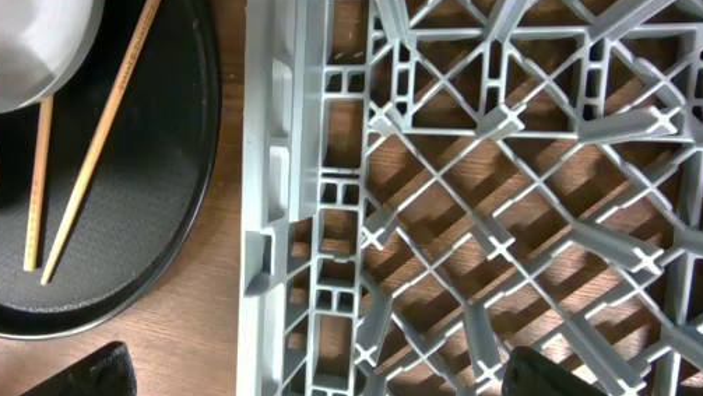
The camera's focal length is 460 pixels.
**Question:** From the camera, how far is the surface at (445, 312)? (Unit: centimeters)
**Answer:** 29.2 centimeters

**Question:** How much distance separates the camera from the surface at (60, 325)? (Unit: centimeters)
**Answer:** 33.4 centimeters

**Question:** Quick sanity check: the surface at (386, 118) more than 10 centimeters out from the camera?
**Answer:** yep

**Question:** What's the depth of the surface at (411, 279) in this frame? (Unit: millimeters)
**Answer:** 278 millimeters

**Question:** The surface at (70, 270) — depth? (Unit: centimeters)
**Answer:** 33.9 centimeters

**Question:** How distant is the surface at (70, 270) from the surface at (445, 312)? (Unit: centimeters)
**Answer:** 28.5 centimeters

